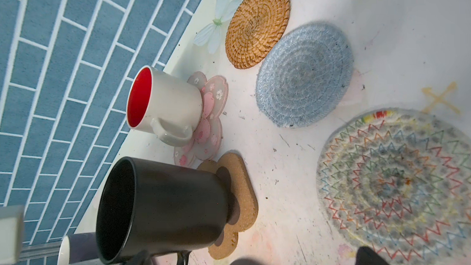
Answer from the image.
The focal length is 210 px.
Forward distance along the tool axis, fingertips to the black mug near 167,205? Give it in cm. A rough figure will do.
7 centimeters

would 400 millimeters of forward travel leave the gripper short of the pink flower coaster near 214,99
no

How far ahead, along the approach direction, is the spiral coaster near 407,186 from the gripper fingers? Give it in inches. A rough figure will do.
2 inches

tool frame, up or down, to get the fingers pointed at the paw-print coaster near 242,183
down

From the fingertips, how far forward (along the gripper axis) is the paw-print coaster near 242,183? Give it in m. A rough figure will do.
0.13 meters

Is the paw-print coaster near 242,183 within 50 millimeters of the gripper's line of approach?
no

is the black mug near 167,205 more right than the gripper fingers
no

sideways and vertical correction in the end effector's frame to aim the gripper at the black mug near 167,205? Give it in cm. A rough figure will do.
left 7 centimeters, down 4 centimeters

